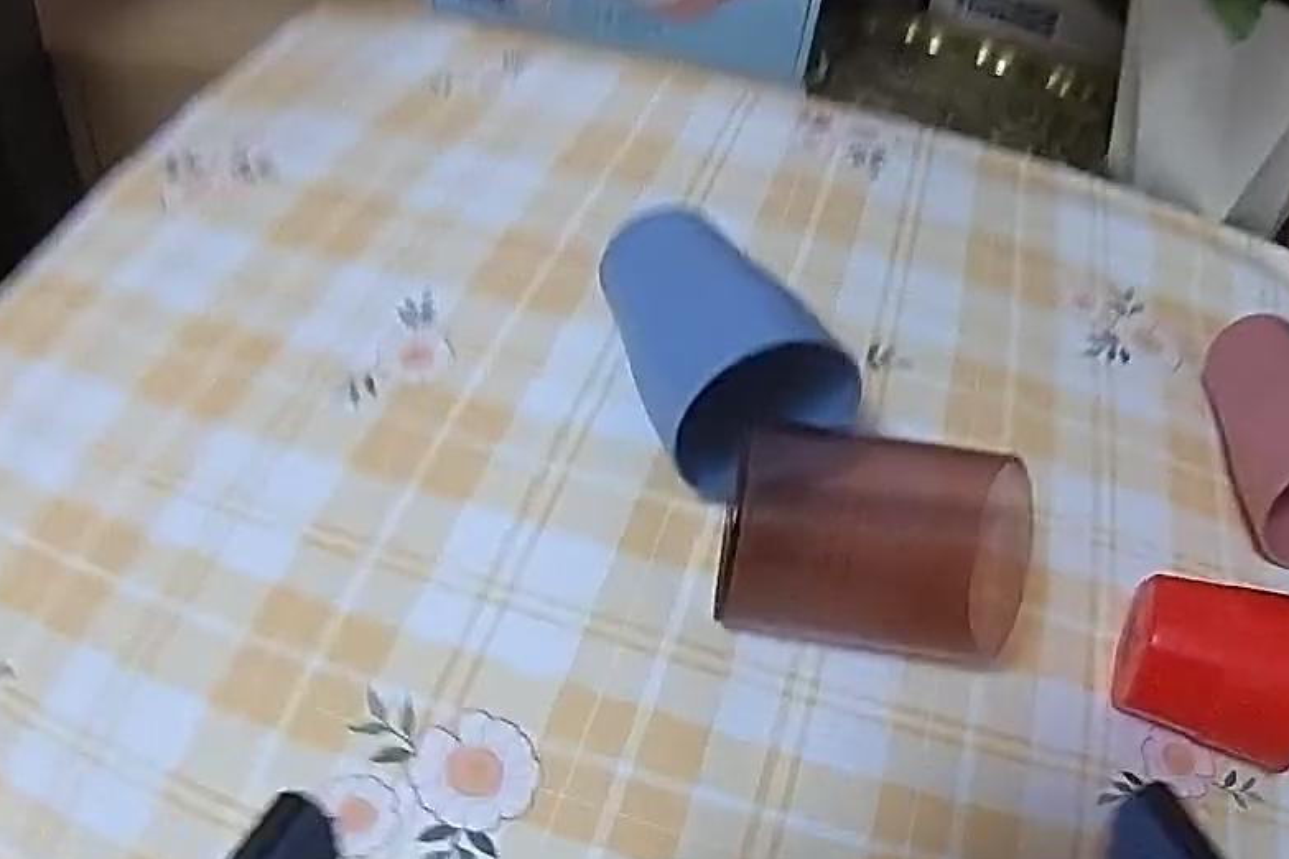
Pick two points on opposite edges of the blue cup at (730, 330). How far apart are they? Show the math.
Physical size ≈ 6.3 cm
Edges: (636, 386), (793, 293)
Size in pixels = √((793 − 636)² + (386 − 293)²) = 182 px
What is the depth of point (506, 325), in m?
0.41
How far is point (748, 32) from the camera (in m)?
0.61
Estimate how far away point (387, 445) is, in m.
0.36
